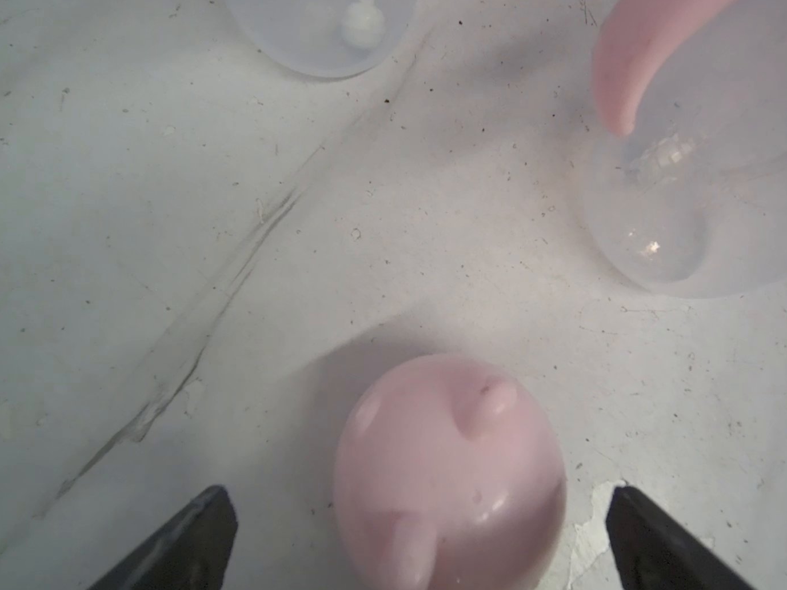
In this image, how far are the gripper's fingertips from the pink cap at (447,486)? I estimate 0.6 inches.
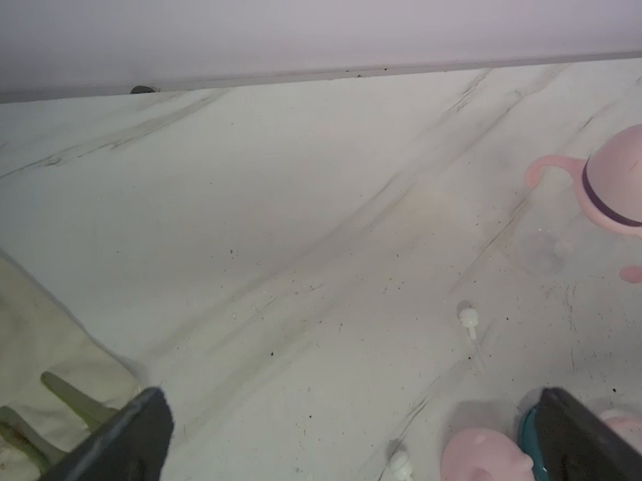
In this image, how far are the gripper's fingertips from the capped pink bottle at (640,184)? I estimate 11.0 inches.
